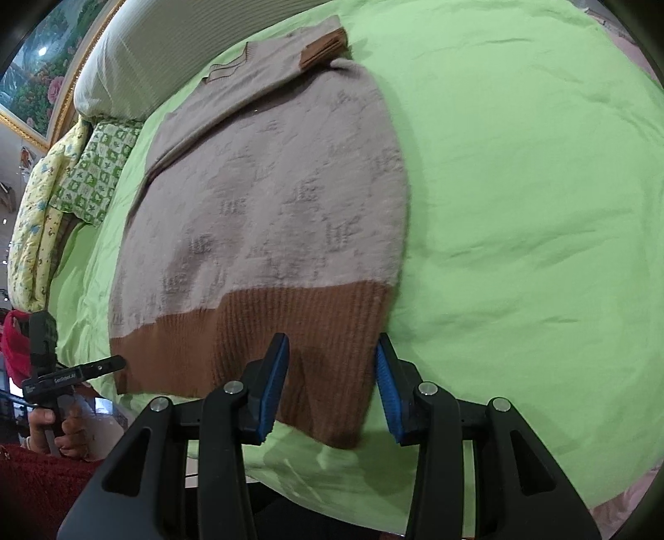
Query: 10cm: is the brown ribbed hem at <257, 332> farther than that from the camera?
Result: Yep.
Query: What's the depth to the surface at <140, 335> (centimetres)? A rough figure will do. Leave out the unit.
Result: 24
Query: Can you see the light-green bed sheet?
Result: Yep.
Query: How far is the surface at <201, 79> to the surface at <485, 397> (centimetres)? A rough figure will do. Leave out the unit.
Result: 68
